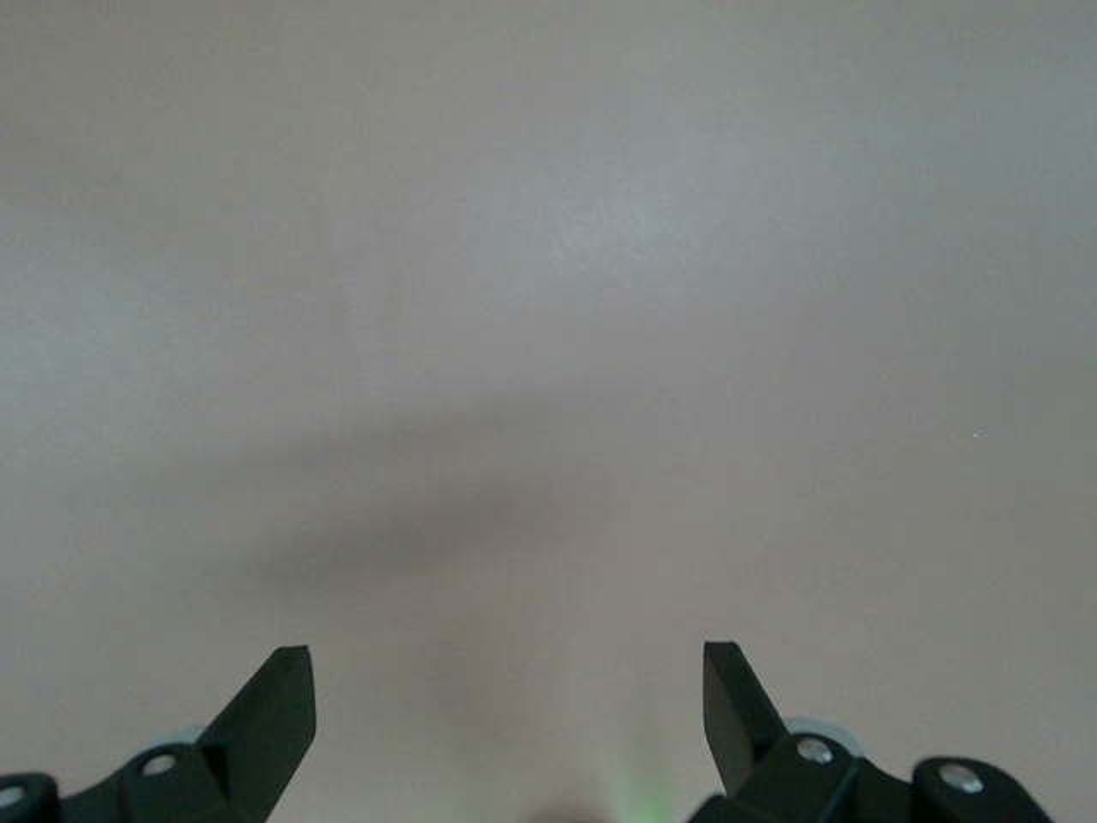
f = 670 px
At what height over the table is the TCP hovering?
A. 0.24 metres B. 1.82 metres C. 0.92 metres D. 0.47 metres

D. 0.47 metres

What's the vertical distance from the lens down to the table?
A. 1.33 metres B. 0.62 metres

B. 0.62 metres

